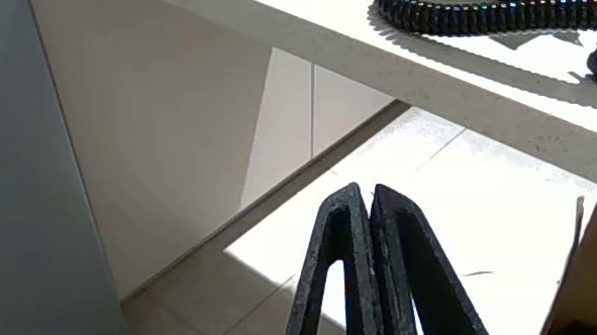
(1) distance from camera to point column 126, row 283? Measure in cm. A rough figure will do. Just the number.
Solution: 120
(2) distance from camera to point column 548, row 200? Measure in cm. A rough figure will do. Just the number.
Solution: 153
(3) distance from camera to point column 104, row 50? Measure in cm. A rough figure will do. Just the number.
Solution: 97
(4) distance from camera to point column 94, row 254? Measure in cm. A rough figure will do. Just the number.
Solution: 100
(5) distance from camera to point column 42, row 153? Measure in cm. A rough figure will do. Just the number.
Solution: 86
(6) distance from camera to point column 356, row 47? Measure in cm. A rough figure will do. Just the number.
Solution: 52
